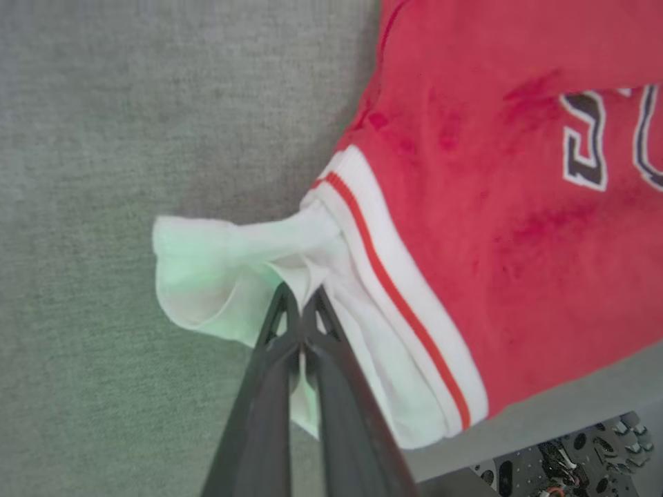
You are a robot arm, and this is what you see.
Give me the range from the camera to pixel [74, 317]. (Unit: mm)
91mm
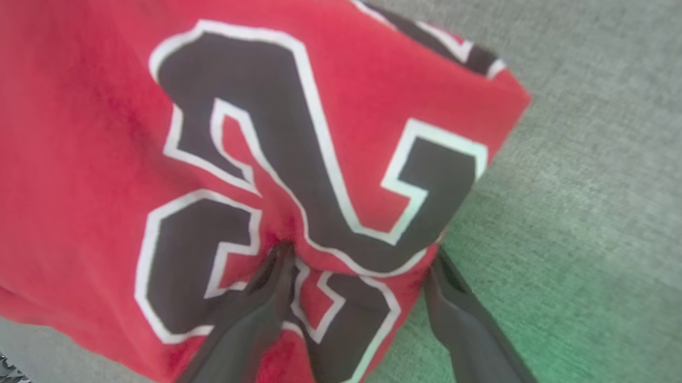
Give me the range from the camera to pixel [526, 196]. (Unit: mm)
77mm
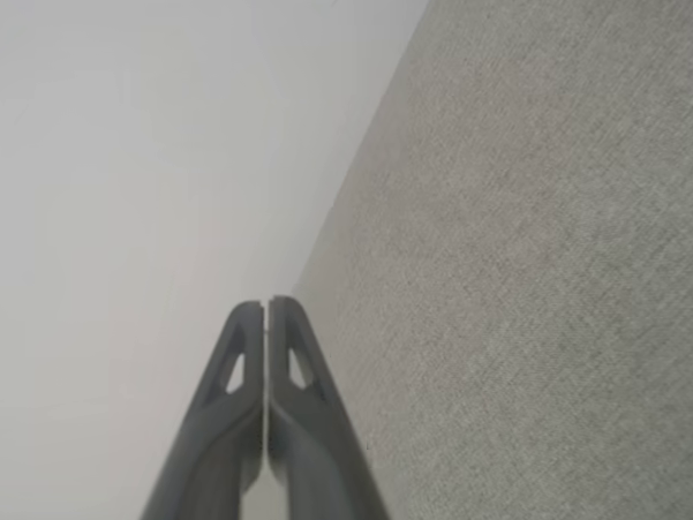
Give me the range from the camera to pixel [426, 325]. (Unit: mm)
260mm
